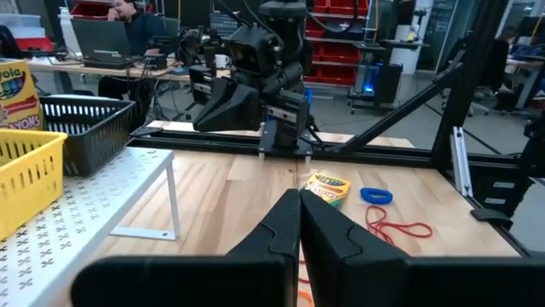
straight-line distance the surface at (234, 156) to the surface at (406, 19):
3.562 m
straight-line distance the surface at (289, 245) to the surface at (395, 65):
3.860 m
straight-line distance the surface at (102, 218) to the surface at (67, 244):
0.031 m
